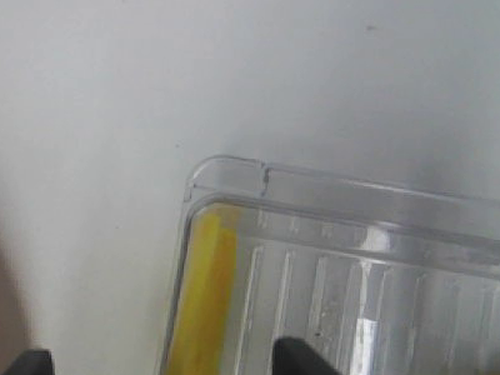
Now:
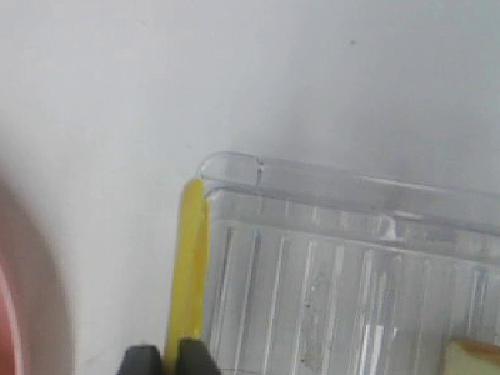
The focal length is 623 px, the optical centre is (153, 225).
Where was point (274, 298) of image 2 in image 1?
[276, 325]
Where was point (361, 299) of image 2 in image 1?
[380, 327]
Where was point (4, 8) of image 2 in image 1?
out of view
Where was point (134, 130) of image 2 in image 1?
[110, 124]
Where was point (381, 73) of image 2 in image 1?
[403, 58]
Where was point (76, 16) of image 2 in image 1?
out of view
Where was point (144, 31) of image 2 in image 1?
[122, 6]
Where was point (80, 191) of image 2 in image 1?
[44, 196]
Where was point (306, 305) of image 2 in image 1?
[315, 334]
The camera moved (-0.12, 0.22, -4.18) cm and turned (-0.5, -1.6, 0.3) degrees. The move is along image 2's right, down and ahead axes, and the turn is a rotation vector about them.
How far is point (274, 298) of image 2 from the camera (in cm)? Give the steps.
In image 1: (276, 325)
Lens distortion: small
With the camera's turn undone = (276, 325) rotated by (0.5, 1.6, -0.3) degrees = (295, 319)
Disparity in x = 295 − 274 = 21 px
Pixels from centre = 295 − 153 = 142 px
Depth = (focal length × move right − pixels from centre × move ahead) ÷ disparity = (623 × (-0.12) − 142 × (-4.18)) ÷ 21 = (-74.76 − (-593.56)) ÷ 21 = 518.8 ÷ 21 = 24.7 cm
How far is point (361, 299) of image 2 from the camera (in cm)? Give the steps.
In image 1: (380, 327)
Lens distortion: small
With the camera's turn undone = (380, 327) rotated by (0.5, 1.6, -0.3) degrees = (400, 321)
Disparity in x = 400 − 361 = 39 px
Pixels from centre = 400 − 153 = 247 px
Depth = (focal length × move right − pixels from centre × move ahead) ÷ disparity = (623 × (-0.12) − 247 × (-4.18)) ÷ 39 = (-74.76 − (-1032.46)) ÷ 39 = 957.7 ÷ 39 = 24.6 cm
